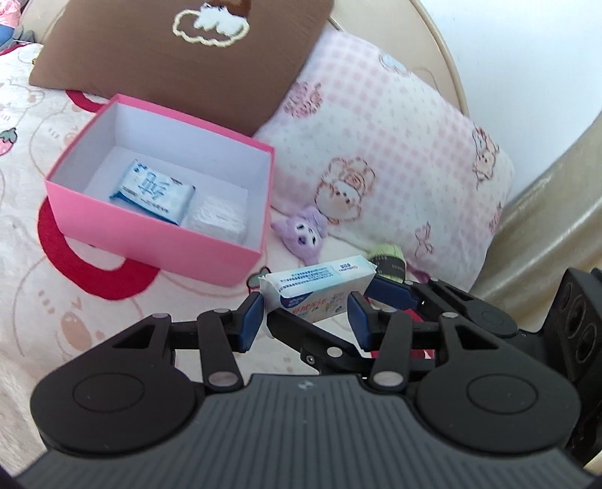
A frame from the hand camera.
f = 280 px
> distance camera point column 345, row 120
approx. 47.1 cm
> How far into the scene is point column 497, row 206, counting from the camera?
approx. 56.5 cm
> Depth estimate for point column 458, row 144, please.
approx. 50.3 cm
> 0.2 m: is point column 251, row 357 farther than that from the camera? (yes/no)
yes
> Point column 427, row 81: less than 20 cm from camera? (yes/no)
no
